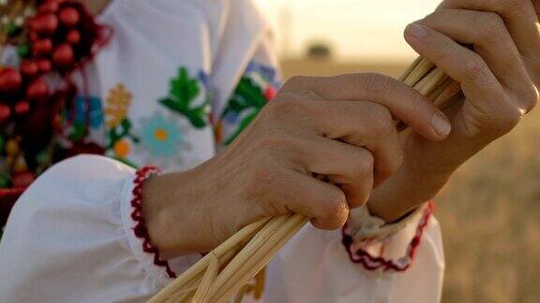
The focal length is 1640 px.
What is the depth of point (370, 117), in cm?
100.5
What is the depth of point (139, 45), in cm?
141.7
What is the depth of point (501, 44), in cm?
100.9
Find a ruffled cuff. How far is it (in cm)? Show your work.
Pixel: (141, 230)
Endpoints: (137, 170), (157, 284)
Span in pixels = √((157 - 137)² + (284 - 170)²) = 116 px
Real span ≈ 7.8 cm
Distance = focal length · real span / span in pixels = 1640 · 7.8 / 116 = 110.3 cm
